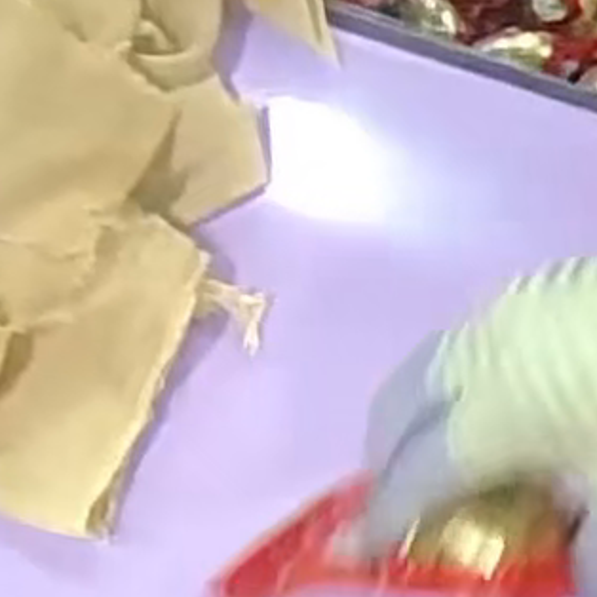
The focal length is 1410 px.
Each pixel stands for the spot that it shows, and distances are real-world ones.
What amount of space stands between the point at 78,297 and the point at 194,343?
4.9 cm

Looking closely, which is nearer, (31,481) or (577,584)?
(577,584)

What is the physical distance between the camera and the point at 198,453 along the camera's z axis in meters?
0.515

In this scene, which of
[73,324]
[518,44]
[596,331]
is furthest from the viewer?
[518,44]

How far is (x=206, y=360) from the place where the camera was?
20.90 inches

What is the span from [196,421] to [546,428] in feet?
0.618

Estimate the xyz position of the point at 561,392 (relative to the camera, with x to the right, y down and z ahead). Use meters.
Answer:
(0.067, 0.024, 0.357)

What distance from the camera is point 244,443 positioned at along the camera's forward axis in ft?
1.686

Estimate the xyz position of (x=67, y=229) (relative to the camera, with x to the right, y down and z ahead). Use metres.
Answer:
(-0.081, -0.024, 0.512)

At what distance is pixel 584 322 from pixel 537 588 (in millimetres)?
77

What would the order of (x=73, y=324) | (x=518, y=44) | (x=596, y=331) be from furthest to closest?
(x=518, y=44)
(x=73, y=324)
(x=596, y=331)

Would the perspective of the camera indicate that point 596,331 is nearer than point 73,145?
Yes

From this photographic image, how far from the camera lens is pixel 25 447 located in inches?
20.14

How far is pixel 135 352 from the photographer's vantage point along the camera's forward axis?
51.5cm

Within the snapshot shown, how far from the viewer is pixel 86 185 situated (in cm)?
51.6

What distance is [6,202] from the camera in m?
0.516

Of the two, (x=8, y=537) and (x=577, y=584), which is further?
(x=8, y=537)

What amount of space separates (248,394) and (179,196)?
3.26 inches

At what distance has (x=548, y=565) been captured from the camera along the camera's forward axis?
1.252ft

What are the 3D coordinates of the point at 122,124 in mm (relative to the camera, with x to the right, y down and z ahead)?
(-63, -62, 521)

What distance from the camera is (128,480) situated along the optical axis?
20.10 inches

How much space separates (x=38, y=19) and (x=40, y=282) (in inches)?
3.72
